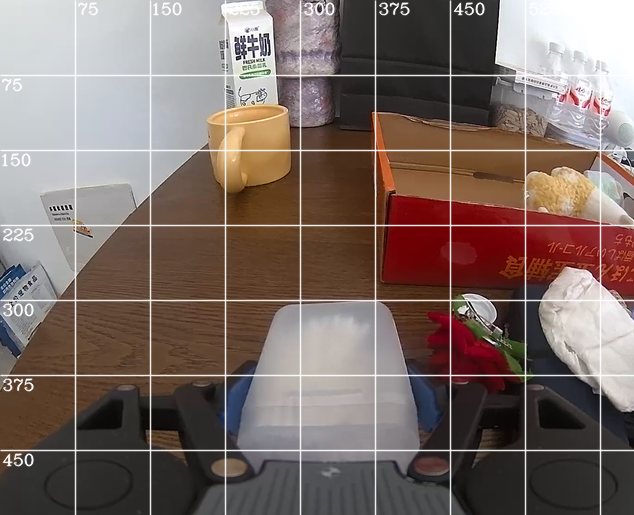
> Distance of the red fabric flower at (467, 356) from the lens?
~14.5 cm
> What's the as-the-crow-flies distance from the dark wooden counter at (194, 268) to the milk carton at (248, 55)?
~37.4 cm
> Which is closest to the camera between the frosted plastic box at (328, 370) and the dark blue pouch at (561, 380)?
the frosted plastic box
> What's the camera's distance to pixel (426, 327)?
~21.0 cm
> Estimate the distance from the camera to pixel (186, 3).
~54.2 cm
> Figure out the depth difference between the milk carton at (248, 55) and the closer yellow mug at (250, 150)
~10.6 cm
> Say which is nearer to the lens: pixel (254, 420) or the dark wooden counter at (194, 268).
pixel (254, 420)
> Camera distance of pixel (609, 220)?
~24.7 cm
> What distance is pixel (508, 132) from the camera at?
~36.6 cm
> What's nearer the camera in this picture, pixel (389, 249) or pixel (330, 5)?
pixel (389, 249)
